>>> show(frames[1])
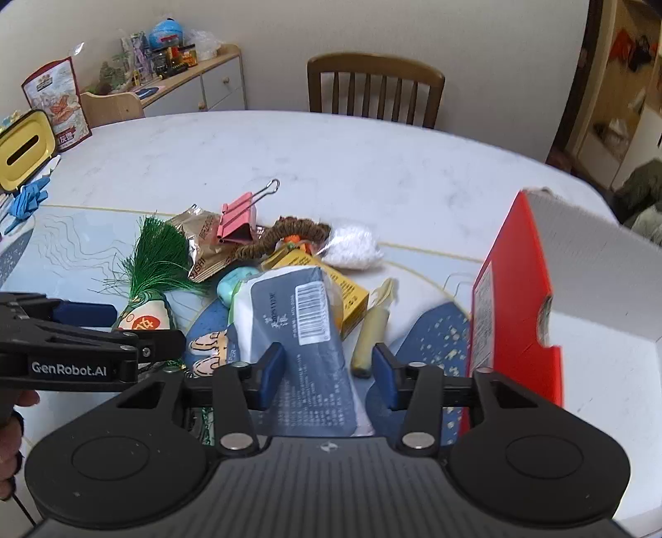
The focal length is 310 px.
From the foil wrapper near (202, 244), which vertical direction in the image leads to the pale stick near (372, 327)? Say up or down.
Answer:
down
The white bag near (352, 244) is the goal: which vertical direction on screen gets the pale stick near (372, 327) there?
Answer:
up
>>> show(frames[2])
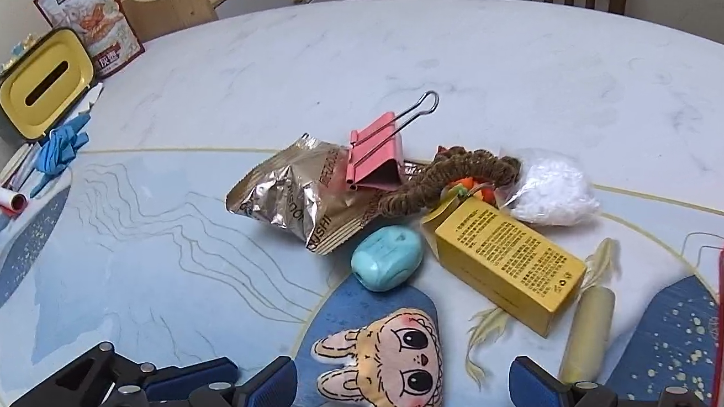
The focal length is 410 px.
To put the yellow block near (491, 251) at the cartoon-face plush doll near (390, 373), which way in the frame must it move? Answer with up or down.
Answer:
down
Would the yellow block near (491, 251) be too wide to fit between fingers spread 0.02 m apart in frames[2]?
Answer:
yes
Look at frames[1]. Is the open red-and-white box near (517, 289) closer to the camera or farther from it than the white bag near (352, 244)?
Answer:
closer
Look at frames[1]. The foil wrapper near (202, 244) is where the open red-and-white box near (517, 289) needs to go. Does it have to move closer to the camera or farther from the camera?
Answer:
farther
